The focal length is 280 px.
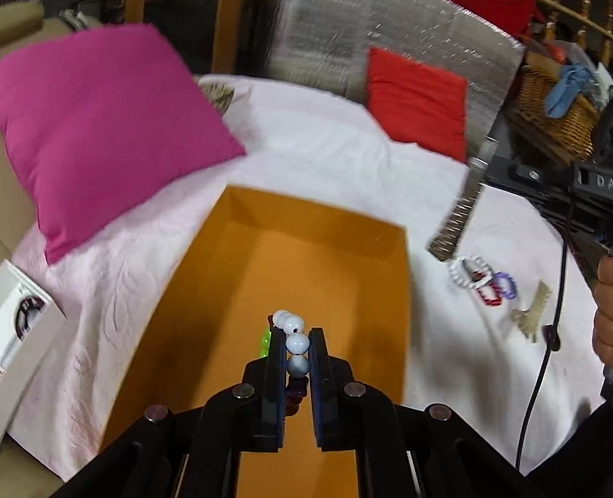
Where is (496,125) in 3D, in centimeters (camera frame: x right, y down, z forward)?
(88.2, -58.2, 97.3)

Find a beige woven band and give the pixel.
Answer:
[533,312]

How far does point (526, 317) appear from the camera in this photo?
0.33 meters

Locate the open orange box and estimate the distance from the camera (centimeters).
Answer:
[387,244], 30.6 centimeters

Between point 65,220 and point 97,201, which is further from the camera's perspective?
point 97,201

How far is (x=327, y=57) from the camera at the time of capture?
0.87 metres

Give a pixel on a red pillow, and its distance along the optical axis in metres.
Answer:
[415, 98], 0.817 metres

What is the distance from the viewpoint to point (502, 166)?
151 mm

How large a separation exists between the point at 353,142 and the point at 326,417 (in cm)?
60.6

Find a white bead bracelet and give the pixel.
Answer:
(295, 343)

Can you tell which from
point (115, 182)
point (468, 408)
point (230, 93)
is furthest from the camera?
point (230, 93)

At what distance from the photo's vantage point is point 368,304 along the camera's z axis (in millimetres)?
287

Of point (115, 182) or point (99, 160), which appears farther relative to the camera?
point (115, 182)

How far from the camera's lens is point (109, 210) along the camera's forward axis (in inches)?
11.70

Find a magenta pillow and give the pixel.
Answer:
(102, 131)

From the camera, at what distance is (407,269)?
0.25m

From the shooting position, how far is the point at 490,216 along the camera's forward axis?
0.52 meters

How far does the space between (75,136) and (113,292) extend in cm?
19.9

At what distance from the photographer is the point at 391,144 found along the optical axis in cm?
70.0

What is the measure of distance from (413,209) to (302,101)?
1.269 ft

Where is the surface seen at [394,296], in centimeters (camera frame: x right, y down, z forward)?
(8.4, 4.4, 25.1)

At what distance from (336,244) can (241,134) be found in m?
0.39
